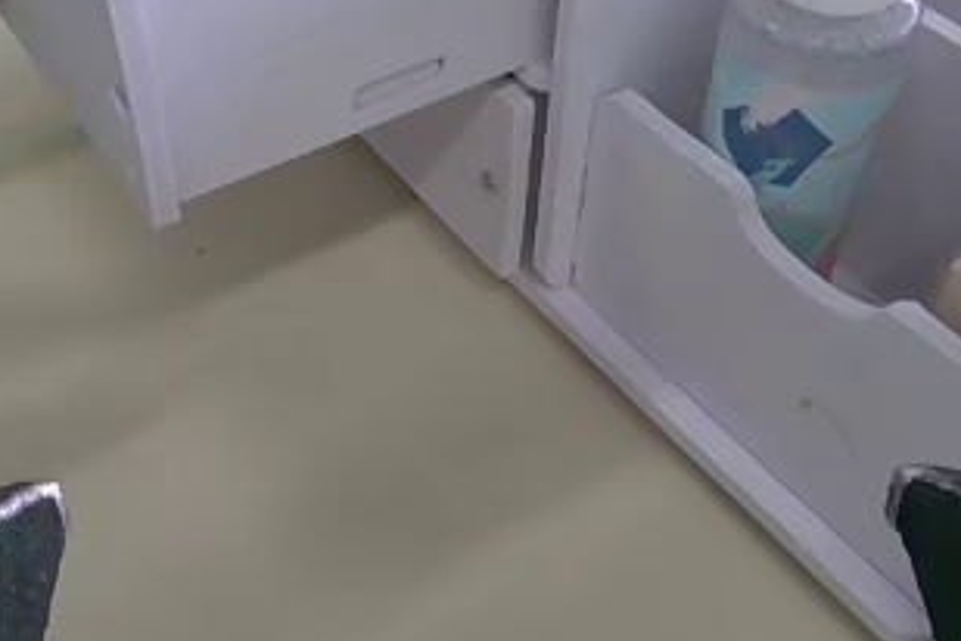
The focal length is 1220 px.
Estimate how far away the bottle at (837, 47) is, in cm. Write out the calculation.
Real size: about 3.0 cm
Edge pixels: (724, 18), (905, 65)
Apparent size = sqrt((905 - 724)^2 + (65 - 18)^2) = 187 px
Depth = focal length * real size / apparent size = 1220 * 3.0 / 187 = 19.6 cm
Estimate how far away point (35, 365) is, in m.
0.277
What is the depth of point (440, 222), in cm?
30.2
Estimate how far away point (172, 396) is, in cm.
27.0
